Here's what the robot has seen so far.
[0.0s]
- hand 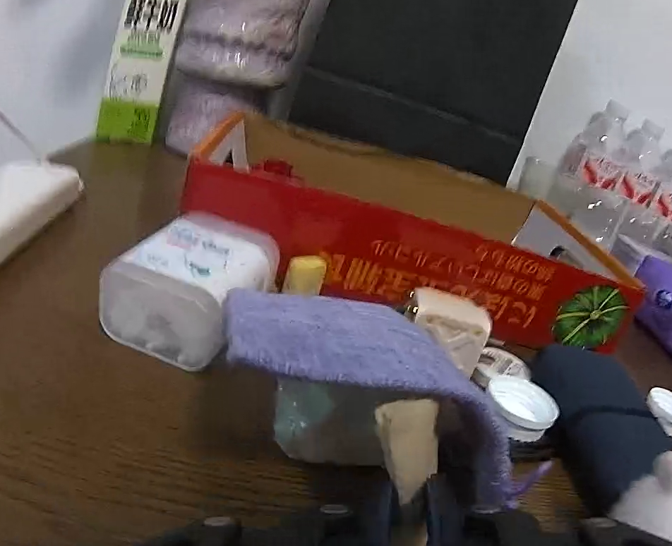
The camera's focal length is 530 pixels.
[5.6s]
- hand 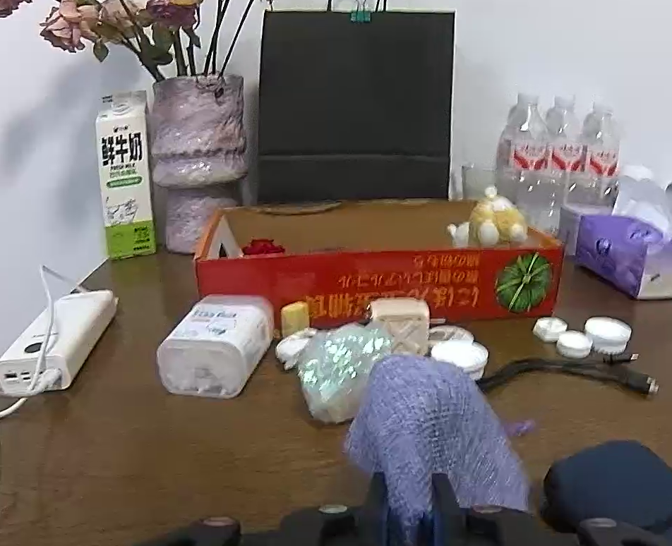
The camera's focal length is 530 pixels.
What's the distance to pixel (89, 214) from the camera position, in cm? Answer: roughly 78.2 cm
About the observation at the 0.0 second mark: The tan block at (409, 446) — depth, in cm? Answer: roughly 12.9 cm
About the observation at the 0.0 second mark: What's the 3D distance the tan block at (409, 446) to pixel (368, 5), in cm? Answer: roughly 49.9 cm
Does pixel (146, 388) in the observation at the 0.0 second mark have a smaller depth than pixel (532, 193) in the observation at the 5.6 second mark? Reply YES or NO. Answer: YES
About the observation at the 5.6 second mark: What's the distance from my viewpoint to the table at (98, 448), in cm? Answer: roughly 29.5 cm
